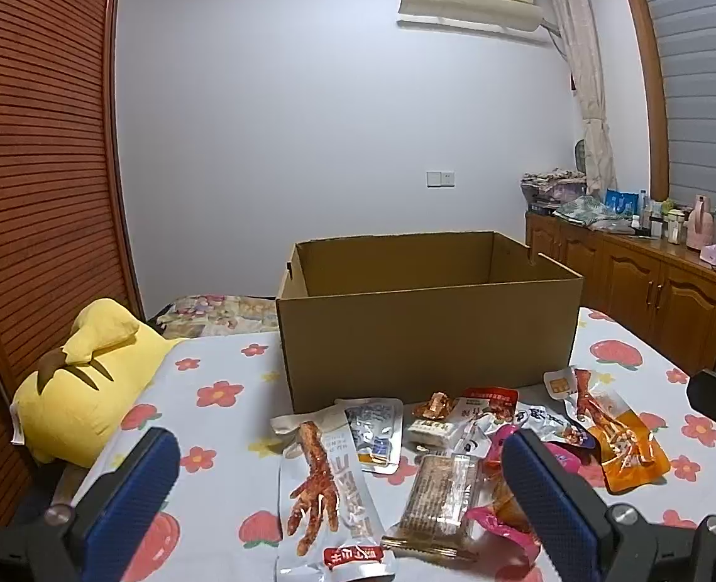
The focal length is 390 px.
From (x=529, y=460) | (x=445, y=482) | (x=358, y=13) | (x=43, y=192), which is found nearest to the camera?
(x=529, y=460)

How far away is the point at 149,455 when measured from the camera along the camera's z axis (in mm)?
83

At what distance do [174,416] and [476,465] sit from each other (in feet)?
1.00

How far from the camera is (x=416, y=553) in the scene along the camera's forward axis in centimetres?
20.9

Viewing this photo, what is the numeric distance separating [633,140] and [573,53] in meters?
0.62

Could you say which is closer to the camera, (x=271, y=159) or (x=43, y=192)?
(x=43, y=192)

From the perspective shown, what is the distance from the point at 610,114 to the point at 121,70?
291.8cm

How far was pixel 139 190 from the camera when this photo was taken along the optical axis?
1.99 metres

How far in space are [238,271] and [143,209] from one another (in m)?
0.71

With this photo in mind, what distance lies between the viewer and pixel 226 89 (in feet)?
6.21

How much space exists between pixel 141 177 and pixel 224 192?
0.54m

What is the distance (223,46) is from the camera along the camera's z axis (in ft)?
5.91

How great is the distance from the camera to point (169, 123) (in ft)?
6.23

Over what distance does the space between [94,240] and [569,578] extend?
4.156ft

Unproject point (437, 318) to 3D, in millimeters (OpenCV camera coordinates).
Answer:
(71, 24, 340)

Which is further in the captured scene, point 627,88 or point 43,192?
point 627,88

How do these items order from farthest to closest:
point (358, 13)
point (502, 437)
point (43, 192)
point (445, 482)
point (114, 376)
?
point (358, 13), point (43, 192), point (114, 376), point (502, 437), point (445, 482)

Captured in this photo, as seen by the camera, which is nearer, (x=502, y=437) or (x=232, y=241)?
(x=502, y=437)

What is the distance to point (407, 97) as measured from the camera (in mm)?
2033

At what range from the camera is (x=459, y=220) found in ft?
7.55

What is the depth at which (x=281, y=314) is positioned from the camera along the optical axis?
0.33 metres

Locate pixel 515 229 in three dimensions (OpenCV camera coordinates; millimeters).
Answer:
(1023, -410, 2353)

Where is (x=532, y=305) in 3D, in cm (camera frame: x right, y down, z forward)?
(16.9, 1.2, 34.7)
